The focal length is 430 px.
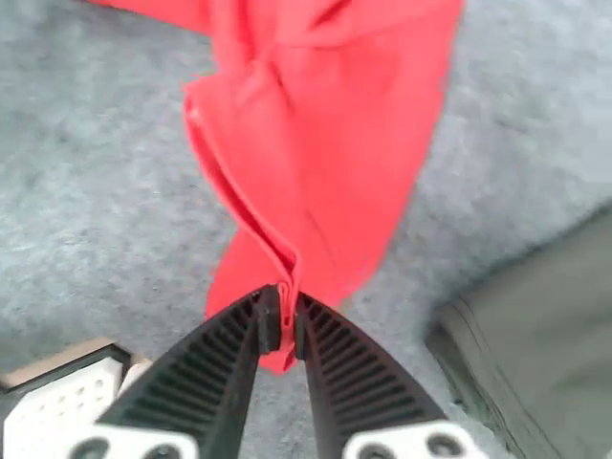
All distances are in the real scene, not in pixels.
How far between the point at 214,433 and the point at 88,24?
8.51 inches

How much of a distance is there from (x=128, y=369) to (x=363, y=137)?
0.19m

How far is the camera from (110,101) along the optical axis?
223 millimetres

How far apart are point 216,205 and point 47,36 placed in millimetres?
116

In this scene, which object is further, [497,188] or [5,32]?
[497,188]

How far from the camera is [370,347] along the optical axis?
105mm

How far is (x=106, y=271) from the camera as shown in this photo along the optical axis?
238mm

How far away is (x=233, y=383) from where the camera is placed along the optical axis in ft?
0.30

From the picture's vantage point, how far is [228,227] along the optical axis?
0.25m

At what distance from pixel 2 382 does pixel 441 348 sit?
25.4cm

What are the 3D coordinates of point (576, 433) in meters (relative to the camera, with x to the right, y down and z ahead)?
(0.169, 0.132, 0.279)

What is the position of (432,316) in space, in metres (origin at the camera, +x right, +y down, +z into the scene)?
(0.076, 0.056, 0.280)

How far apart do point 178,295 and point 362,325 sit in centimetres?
11.4

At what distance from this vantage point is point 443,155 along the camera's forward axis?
261mm

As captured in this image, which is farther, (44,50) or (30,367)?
(30,367)

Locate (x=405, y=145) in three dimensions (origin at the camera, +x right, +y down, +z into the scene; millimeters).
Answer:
(50, -47, 239)

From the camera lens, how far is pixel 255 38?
0.22 metres

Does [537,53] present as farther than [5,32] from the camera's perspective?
Yes

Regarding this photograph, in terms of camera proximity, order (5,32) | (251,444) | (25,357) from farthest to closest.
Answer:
(251,444)
(25,357)
(5,32)

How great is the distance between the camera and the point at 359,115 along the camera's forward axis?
23.2 centimetres

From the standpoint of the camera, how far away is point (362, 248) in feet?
0.79

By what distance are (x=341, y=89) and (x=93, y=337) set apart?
19.3 cm

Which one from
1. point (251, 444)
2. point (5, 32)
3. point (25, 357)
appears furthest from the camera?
point (251, 444)
